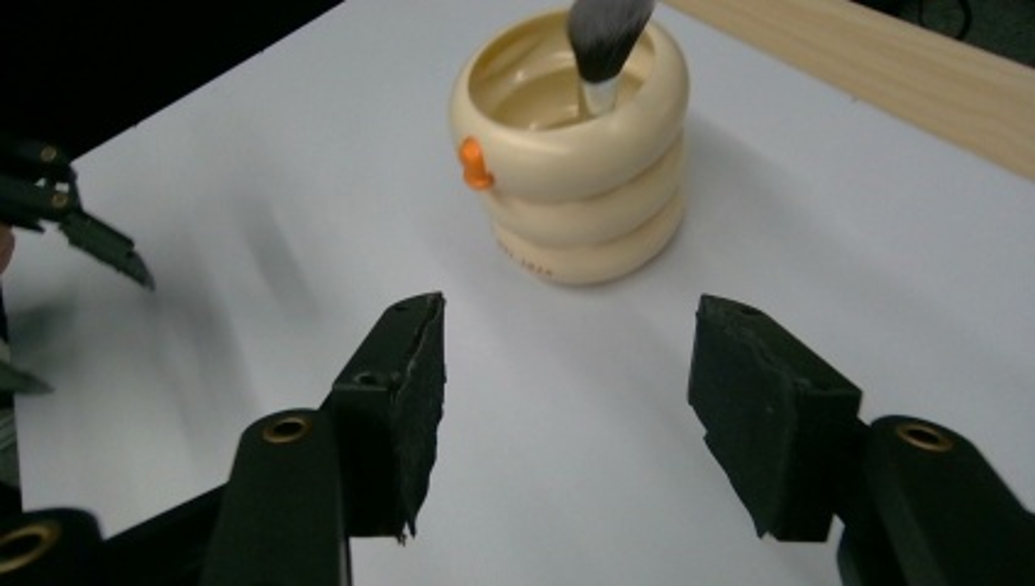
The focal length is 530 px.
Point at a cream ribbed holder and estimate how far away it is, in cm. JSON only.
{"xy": [572, 177], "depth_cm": 20.4}
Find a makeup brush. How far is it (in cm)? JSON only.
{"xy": [609, 40], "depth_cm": 15.7}
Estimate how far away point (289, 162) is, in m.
0.392
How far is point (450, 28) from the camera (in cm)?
43.2
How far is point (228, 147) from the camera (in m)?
0.420
